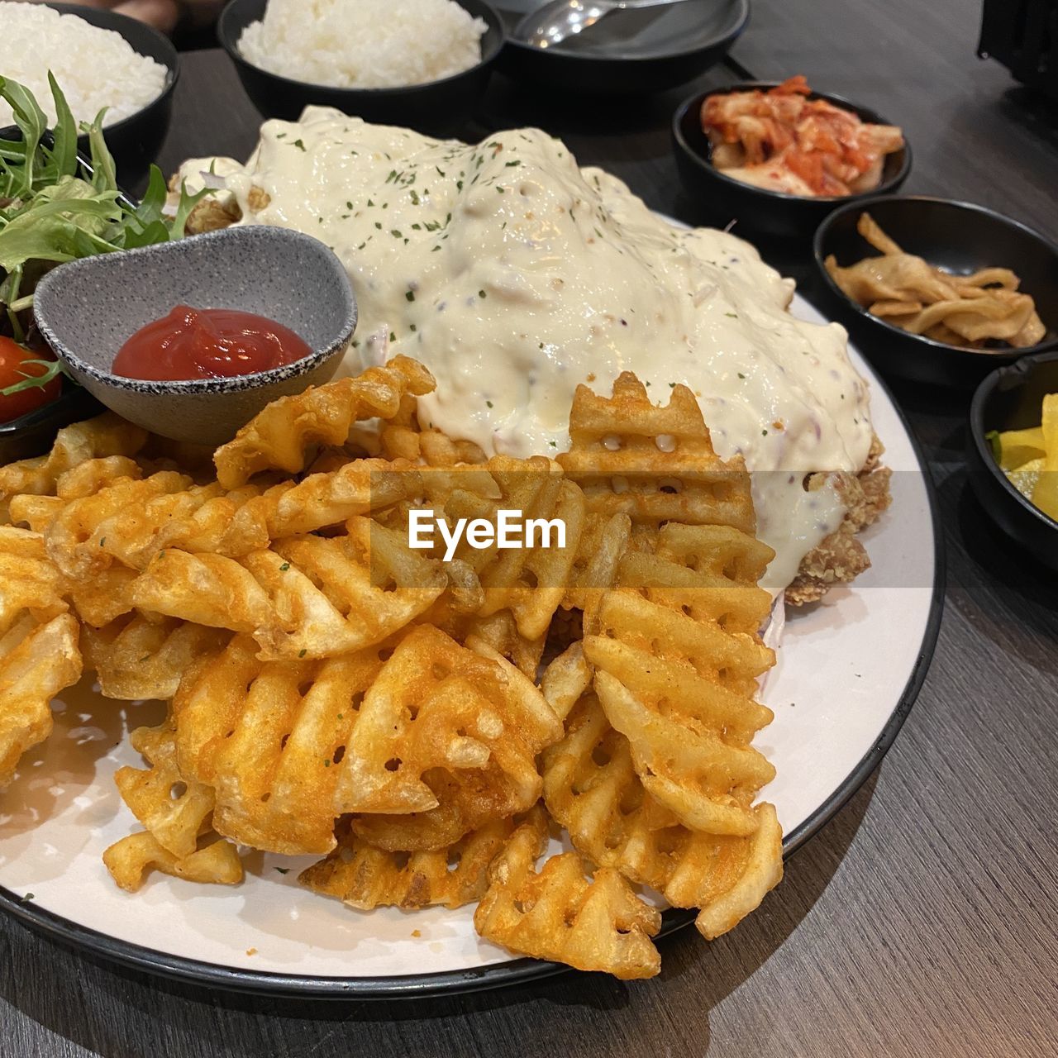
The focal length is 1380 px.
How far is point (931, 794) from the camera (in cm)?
36.8
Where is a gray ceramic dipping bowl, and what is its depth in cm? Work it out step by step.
Position in the image: (199, 280)
Edge pixels: (46, 337), (355, 306)
Size in pixels = √((355 − 46)² + (337 − 306)²) = 311 px
Physical size ≈ 8.4 cm
Distance = focal length × physical size ÷ size in pixels = 1380 × 8.4 ÷ 311 = 37.3 cm
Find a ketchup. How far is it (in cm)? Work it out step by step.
Position in the image: (207, 345)
Edge pixels: (114, 358), (302, 339)
Size in pixels = √((302 − 114)² + (358 − 339)²) = 189 px
Physical size ≈ 4.9 cm
Distance = focal length × physical size ÷ size in pixels = 1380 × 4.9 ÷ 189 = 35.8 cm
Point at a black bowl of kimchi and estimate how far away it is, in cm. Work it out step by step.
Position in the image: (752, 197)
Edge pixels: (676, 165), (896, 188)
Size in pixels = √((896 − 676)² + (188 − 165)²) = 221 px
Physical size ≈ 8.3 cm
Distance = focal length × physical size ÷ size in pixels = 1380 × 8.3 ÷ 221 = 51.8 cm
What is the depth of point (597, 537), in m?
0.331
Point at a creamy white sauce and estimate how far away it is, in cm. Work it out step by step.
Position in the image: (563, 302)
Edge pixels: (193, 165), (864, 450)
Size in pixels = √((864 − 193)² + (450 − 165)²) = 729 px
Physical size ≈ 19.9 cm
Distance = focal length × physical size ÷ size in pixels = 1380 × 19.9 ÷ 729 = 37.7 cm
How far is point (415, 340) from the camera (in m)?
0.374
